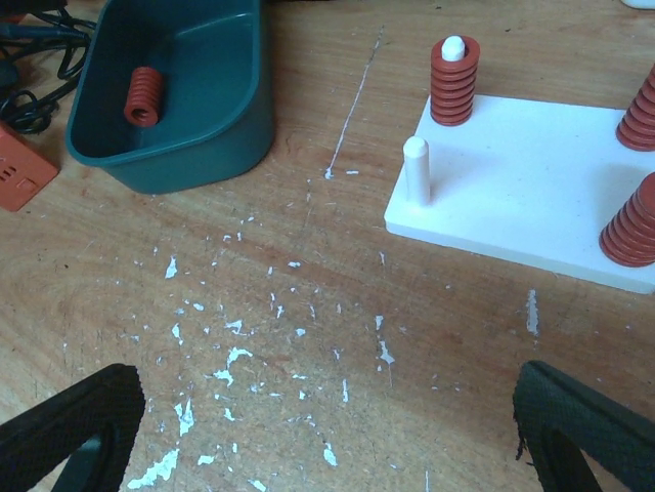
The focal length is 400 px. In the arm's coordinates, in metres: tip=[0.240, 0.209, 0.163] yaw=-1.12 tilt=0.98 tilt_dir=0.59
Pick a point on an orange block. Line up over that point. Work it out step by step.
Orange block: at (20, 168)
Where the gripper would land: (387, 426)
Error right in the picture ≈ -0.320 m
Error up in the picture ≈ 0.218 m
Picture right, in the arm's axes = (cos(yaw), sin(yaw)) = (cos(-1.12), sin(-1.12)) = (0.436, -0.900)
Picture up, in the arm's axes = (-sin(yaw), cos(yaw)) = (0.900, 0.436)
Move = error right · picture right + error up · picture up = -0.320 · (0.436, -0.900) + 0.218 · (0.900, 0.436) = (0.057, 0.383) m
Target = tip + move = (0.240, 0.209) + (0.057, 0.383) = (0.297, 0.592) m
Length of the move = √(0.057² + 0.383²) = 0.387 m
Already lined up (within 0.02 m)? 0.387 ≥ 0.02, so no
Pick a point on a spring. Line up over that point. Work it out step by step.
Spring: at (143, 95)
Where the gripper would land: (387, 426)
Error right in the picture ≈ -0.204 m
Error up in the picture ≈ 0.281 m
Picture right, in the arm's axes = (cos(yaw), sin(yaw)) = (cos(-1.12), sin(-1.12)) = (0.436, -0.900)
Picture up, in the arm's axes = (-sin(yaw), cos(yaw)) = (0.900, 0.436)
Move = error right · picture right + error up · picture up = -0.204 · (0.436, -0.900) + 0.281 · (0.900, 0.436) = (0.164, 0.306) m
Target = tip + move = (0.240, 0.209) + (0.164, 0.306) = (0.404, 0.515) m
Length of the move = √(0.164² + 0.306²) = 0.347 m
Already lined up (within 0.02 m)? 0.347 ≥ 0.02, so no
